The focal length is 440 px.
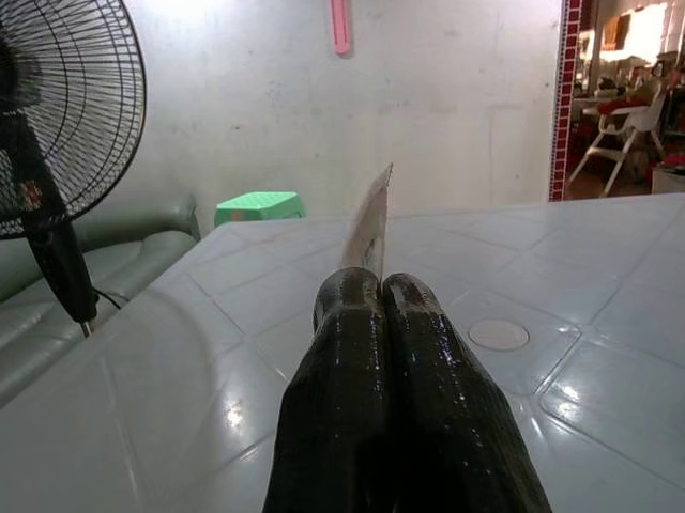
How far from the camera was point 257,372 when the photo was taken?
13.62 inches

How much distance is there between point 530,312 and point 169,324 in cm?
34.8

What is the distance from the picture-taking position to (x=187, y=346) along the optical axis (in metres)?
0.395

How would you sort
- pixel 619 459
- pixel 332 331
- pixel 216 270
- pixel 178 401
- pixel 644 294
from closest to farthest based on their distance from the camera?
pixel 332 331 < pixel 619 459 < pixel 178 401 < pixel 644 294 < pixel 216 270

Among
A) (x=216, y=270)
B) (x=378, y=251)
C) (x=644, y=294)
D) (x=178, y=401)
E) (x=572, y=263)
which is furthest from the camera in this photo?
(x=216, y=270)

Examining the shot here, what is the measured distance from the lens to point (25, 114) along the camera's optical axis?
0.589m

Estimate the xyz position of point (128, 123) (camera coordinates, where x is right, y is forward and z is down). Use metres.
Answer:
(-0.290, 0.582, -0.178)

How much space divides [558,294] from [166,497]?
36.4 cm

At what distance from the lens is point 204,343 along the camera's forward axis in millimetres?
396

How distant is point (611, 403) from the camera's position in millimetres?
274

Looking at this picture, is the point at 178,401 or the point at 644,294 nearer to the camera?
the point at 178,401

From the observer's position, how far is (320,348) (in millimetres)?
69

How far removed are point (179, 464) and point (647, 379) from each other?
1.012 feet

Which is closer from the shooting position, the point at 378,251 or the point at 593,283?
the point at 378,251

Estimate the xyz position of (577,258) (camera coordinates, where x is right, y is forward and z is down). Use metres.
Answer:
(0.266, 0.494, 0.003)

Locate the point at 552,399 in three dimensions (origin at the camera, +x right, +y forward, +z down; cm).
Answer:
(13.6, 28.3, 9.4)

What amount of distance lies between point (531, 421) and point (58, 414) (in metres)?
0.332

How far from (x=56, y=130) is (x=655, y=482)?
2.419 ft

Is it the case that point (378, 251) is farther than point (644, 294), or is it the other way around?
point (644, 294)

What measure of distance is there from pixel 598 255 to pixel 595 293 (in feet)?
0.333

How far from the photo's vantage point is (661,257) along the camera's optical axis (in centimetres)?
47.6

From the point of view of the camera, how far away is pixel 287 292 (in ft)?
1.586

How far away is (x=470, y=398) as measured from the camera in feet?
0.200
